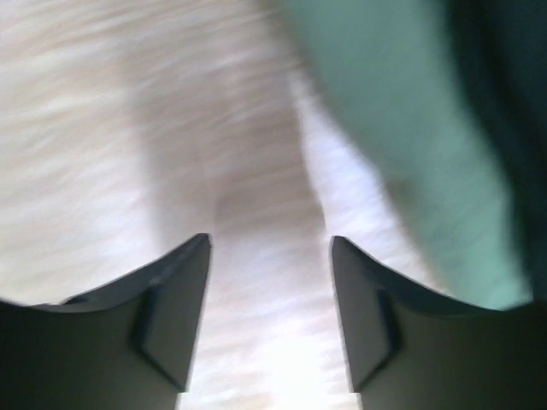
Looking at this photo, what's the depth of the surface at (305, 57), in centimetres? Around 14.0 cm
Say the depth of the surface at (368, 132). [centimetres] Around 14.8 cm
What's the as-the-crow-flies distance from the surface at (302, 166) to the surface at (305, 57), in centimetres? Around 4.7 cm
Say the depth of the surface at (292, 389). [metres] Around 0.205 m
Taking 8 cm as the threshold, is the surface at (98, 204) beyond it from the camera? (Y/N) Y
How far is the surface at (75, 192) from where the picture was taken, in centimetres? Around 15.4 cm
